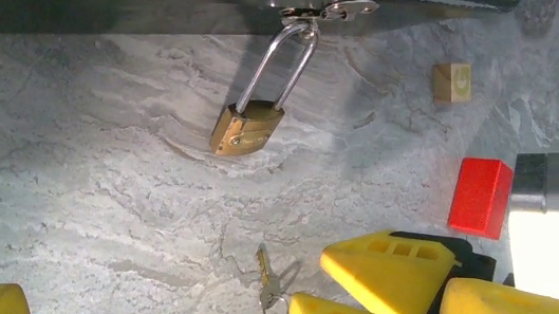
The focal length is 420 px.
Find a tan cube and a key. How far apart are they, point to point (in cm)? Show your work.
Tan cube: at (453, 80), depth ≈ 30.7 cm
Key: at (267, 281), depth ≈ 22.9 cm
Difference across the image ≈ 19.2 cm
Depth difference = 30.7 - 22.9 = 7.8 cm
Distance = √(difference across the image² + depth difference²) = √(19.2² + 7.8²) = 20.7 cm
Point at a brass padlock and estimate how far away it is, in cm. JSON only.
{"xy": [245, 129], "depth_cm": 18.7}
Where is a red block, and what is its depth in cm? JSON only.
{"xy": [479, 197], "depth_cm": 33.0}
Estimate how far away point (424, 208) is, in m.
0.319
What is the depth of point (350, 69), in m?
0.260
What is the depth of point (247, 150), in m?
0.202
